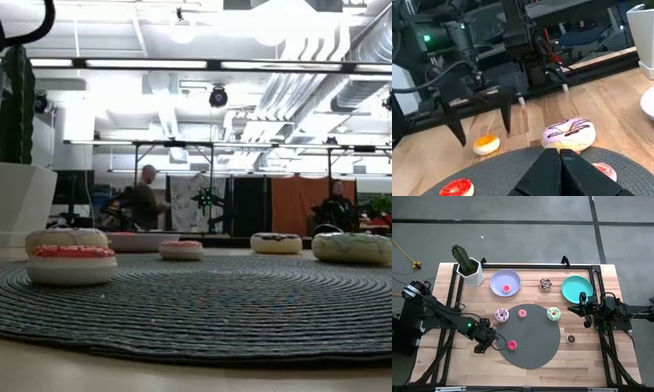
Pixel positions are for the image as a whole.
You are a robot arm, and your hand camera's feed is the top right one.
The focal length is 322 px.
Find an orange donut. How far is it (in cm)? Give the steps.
Pixel: (486, 142)
Endpoints: (474, 145), (499, 145)
Size in the image = 499 − 474 = 25 px
True size ≈ 4.6 cm
Distance = focal length × true size ÷ size in the image = 322 × 4.6 ÷ 25 = 59.2 cm
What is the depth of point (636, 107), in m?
0.56
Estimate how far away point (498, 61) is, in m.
1.15
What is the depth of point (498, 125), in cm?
66.7
